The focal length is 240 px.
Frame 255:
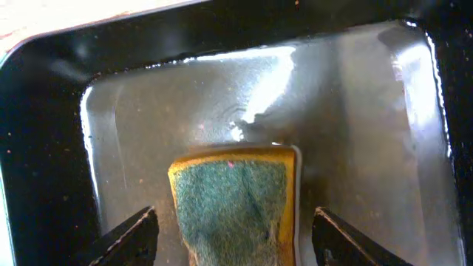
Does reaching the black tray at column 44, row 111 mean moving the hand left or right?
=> Left
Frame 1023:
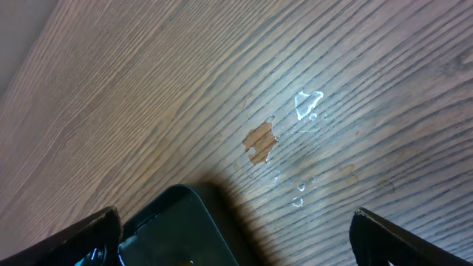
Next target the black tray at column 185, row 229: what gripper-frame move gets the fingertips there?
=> Left by 5.3 centimetres, down by 13.0 centimetres, forward by 11.7 centimetres
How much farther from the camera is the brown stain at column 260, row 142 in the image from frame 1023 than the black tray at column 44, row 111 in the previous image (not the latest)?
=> 11.5 centimetres
